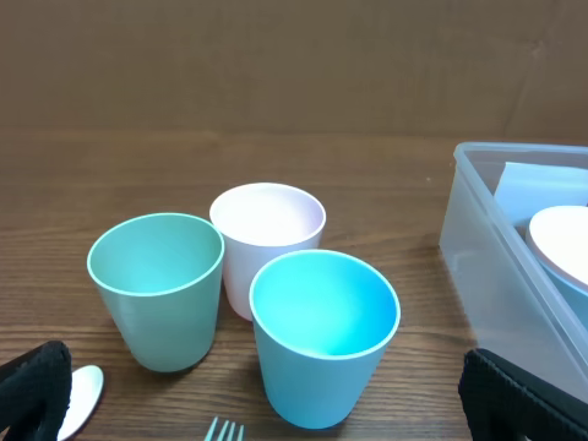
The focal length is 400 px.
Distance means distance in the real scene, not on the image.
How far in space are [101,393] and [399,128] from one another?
0.518 meters

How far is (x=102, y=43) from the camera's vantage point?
1.642 feet

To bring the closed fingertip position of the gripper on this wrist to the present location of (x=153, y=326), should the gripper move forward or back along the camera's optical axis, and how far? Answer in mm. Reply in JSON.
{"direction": "forward", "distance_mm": 120}

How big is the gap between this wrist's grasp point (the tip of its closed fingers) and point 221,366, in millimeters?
184

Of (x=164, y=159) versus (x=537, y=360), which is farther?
(x=164, y=159)

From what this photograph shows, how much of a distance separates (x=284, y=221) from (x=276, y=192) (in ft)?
0.073

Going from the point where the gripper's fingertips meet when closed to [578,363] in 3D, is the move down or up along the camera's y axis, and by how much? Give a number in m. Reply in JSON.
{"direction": "down", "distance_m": 0.027}

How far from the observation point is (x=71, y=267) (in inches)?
12.96

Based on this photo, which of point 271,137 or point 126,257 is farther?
point 271,137

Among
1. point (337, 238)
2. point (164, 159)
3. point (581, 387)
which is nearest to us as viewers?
point (581, 387)

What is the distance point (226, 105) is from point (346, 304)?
1.325 ft

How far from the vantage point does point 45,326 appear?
277mm

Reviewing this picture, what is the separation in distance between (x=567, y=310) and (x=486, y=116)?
0.480 m

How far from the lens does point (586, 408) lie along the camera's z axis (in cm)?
6.8

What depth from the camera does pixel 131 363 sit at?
260 millimetres

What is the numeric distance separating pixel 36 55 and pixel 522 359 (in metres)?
0.617

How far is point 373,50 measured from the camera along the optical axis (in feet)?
1.754

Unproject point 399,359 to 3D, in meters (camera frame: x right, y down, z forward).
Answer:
(0.073, 0.096, 0.279)

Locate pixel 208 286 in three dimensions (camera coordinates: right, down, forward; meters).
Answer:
(-0.048, 0.037, 0.222)

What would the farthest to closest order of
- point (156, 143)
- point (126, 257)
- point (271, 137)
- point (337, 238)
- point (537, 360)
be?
point (271, 137), point (156, 143), point (337, 238), point (126, 257), point (537, 360)

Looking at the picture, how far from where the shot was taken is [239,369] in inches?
10.35

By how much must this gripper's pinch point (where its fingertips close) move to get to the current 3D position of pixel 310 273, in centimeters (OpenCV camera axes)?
(1.7, -0.2, 14.8)

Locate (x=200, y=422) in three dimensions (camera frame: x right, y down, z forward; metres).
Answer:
(-0.056, 0.120, 0.231)

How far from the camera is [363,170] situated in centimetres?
50.9

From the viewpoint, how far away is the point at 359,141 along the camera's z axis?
22.84 inches

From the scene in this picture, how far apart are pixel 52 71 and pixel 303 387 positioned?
54.0cm

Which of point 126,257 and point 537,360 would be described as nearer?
point 537,360
